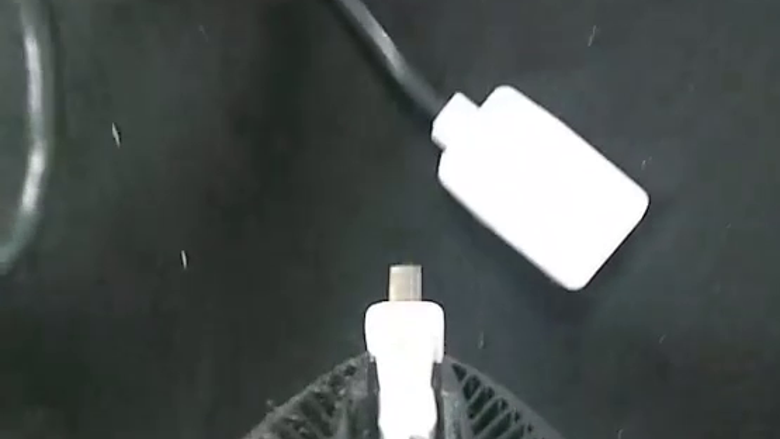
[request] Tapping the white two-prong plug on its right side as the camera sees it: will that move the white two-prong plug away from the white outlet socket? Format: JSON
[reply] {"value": "yes"}
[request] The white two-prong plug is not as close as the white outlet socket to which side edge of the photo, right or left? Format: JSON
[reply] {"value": "right"}
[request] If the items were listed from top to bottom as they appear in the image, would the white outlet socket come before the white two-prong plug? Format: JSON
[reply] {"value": "yes"}
